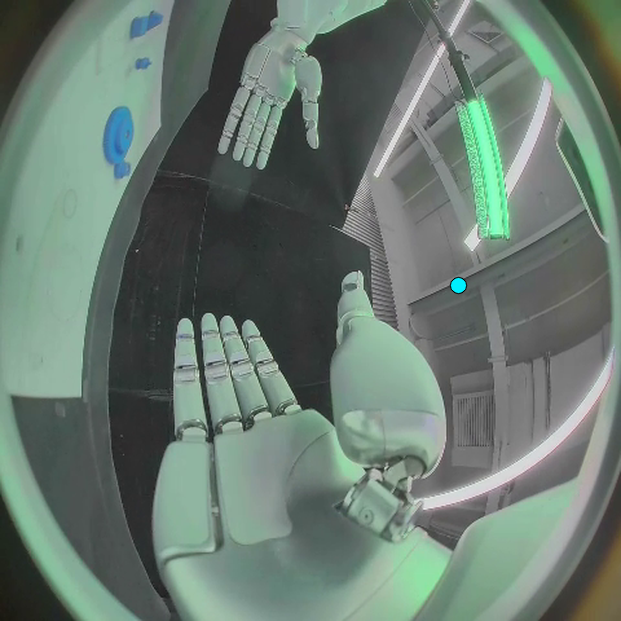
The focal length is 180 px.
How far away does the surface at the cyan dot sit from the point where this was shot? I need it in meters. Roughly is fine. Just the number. 1.4
